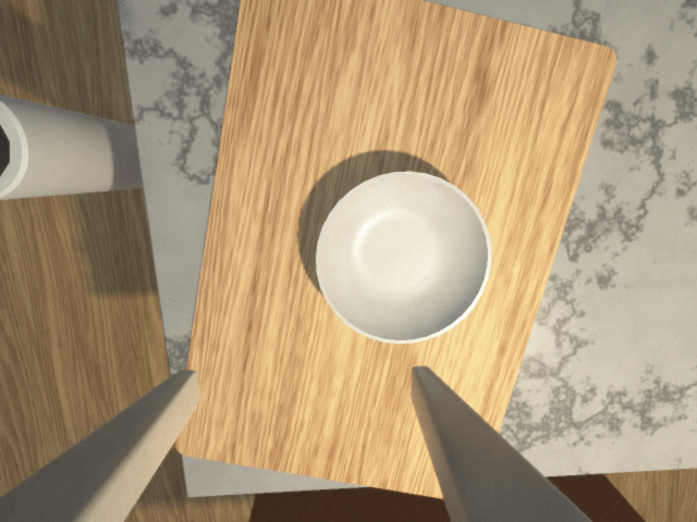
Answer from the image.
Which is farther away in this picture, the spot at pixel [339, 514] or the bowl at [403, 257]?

The spot at pixel [339, 514] is further away.

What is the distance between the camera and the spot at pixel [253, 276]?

Approximately 38.9 cm.

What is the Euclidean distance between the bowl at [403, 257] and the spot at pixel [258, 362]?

It's about 17.2 cm.

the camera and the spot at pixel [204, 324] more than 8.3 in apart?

Yes.

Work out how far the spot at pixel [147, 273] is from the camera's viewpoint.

I'd say 99.7 cm.

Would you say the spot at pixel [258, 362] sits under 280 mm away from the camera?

No.

